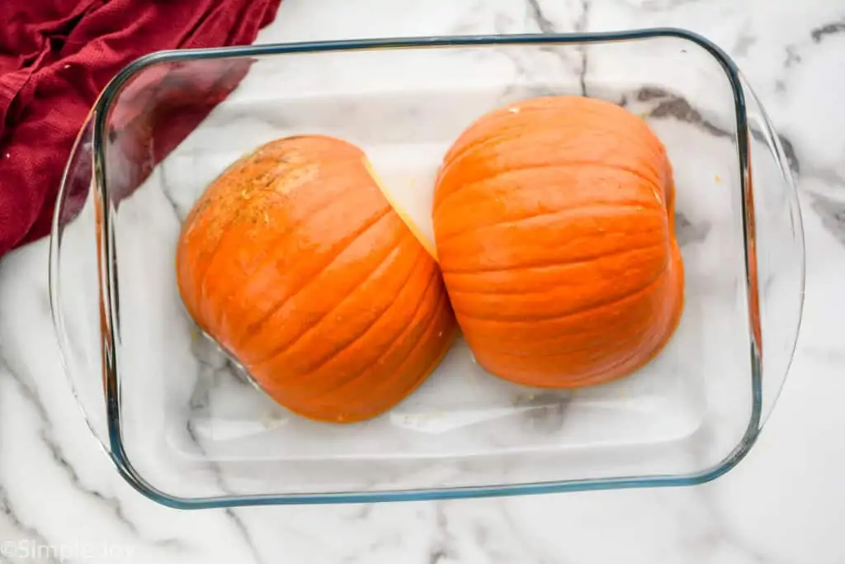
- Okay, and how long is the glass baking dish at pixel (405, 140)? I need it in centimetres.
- Maybe 39.6cm.
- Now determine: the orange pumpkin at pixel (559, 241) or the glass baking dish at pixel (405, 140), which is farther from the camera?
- The glass baking dish.
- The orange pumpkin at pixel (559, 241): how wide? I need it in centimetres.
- It's about 13.4cm across.
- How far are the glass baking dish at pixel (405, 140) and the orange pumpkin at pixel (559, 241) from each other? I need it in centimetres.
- Somewhere around 14.0cm.
